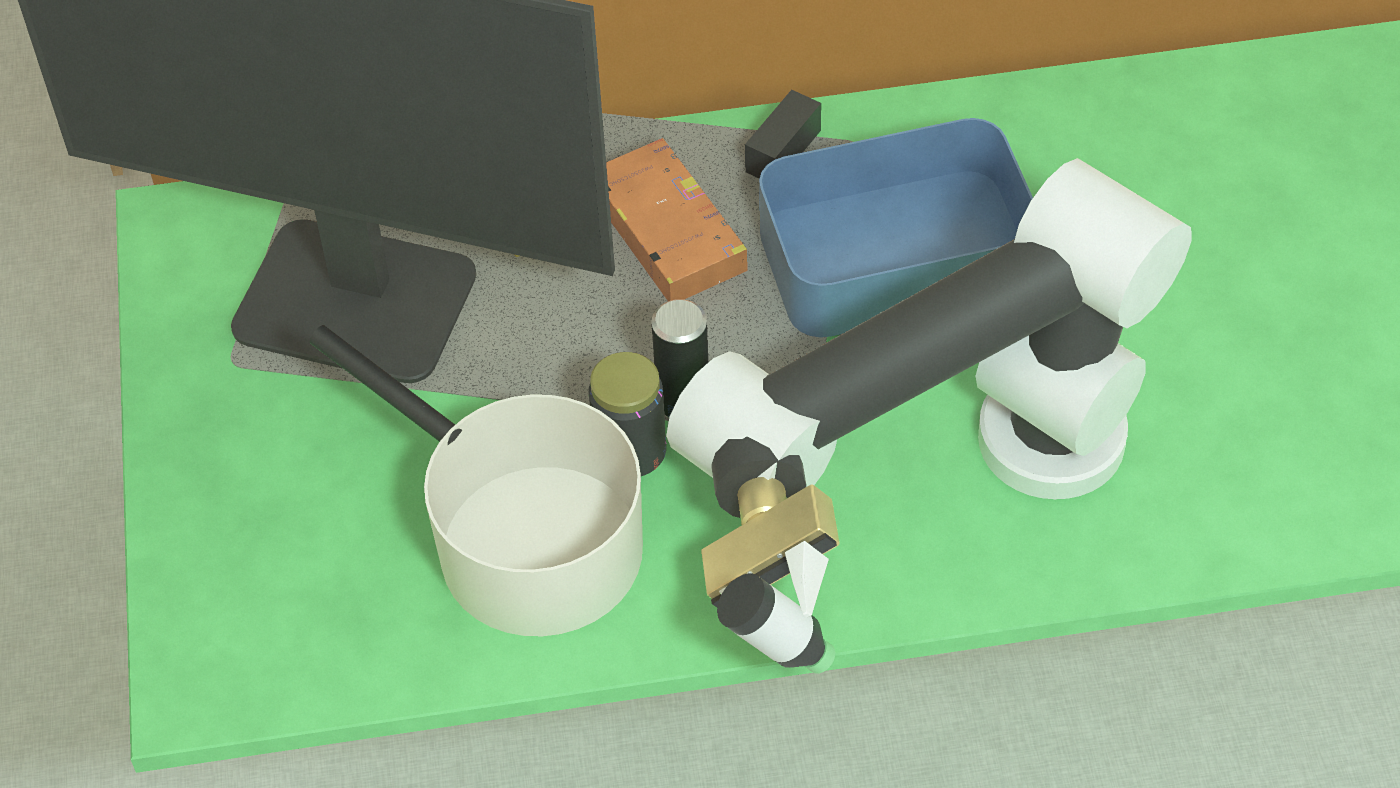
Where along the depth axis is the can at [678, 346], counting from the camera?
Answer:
About 8.1 ft.
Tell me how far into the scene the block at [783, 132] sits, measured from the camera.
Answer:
About 9.0 ft.
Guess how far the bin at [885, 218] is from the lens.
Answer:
About 9.0 ft.
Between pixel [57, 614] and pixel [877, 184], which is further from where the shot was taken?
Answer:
Pixel [57, 614].
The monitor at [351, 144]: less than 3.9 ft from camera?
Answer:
No.
